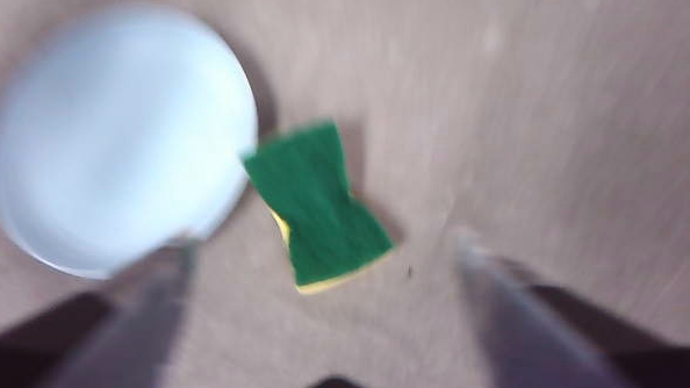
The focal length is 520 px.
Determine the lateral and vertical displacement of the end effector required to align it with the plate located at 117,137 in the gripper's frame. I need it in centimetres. 15.8 left and 6.8 down
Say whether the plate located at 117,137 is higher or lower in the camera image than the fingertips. higher
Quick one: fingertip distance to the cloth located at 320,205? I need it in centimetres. 19.7
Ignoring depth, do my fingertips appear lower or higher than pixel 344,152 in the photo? lower
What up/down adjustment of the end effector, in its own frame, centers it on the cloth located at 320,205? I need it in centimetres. 8.4 down
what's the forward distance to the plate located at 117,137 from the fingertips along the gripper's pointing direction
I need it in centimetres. 25.6
